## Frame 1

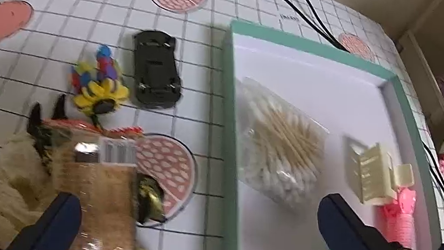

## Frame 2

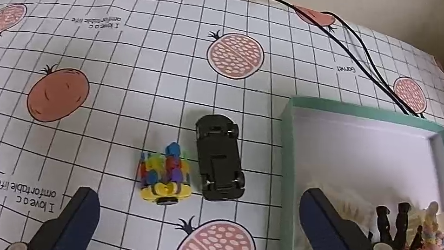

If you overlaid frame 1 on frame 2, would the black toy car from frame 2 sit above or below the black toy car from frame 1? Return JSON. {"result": "below"}
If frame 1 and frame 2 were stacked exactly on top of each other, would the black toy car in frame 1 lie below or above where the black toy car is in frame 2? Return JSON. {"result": "above"}
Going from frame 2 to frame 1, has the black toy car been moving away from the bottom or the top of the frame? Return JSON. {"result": "the bottom"}
